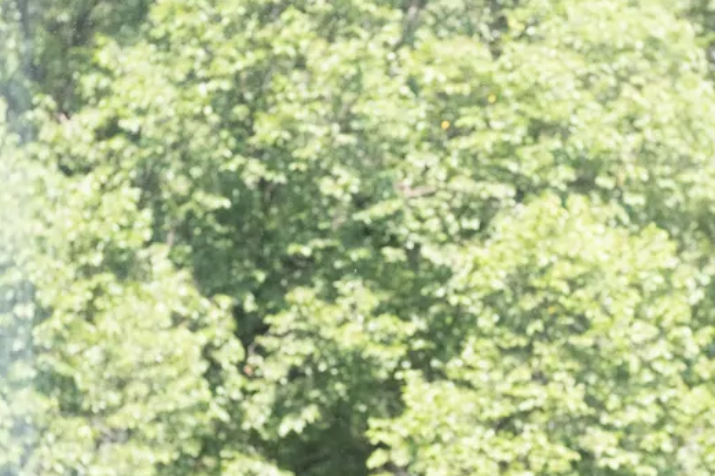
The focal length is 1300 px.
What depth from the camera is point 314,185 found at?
196 centimetres

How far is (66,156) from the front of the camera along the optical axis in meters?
2.05

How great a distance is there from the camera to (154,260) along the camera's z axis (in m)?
2.01

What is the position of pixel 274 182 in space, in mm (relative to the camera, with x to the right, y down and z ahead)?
(-122, -82, 1972)

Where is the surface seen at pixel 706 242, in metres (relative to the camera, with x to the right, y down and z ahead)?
(0.50, 0.01, 1.84)

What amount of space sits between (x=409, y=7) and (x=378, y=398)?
58 cm

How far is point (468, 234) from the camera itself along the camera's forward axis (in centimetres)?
190

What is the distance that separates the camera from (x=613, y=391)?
6.03ft

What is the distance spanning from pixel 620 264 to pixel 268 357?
54 centimetres

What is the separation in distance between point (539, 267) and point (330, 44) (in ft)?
1.48

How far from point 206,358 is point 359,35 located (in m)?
0.53

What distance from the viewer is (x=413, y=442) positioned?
1.91 m

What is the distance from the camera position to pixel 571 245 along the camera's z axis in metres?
1.86

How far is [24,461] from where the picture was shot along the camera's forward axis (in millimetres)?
2059

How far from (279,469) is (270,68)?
1.96ft

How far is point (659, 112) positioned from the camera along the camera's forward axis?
185 centimetres

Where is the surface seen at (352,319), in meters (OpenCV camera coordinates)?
(-0.01, 0.12, 1.94)

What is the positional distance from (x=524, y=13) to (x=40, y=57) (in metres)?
0.75
